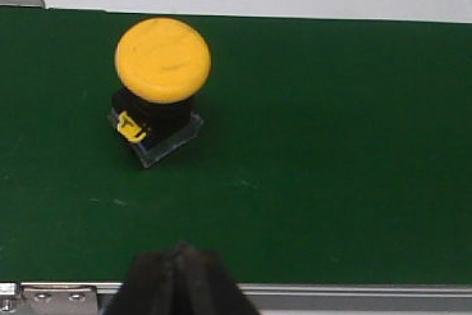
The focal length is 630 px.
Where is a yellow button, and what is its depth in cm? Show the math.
Position in the image: (163, 55)
Edge pixels: (115, 60), (210, 60)
Apparent span = 210 - 115 = 95 px
True span ≈ 3.9 cm
Depth = focal length · true span / apparent span = 630 · 3.9 / 95 = 25.9 cm
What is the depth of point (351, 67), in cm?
34.0
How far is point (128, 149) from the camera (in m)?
0.312
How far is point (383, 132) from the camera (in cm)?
32.5
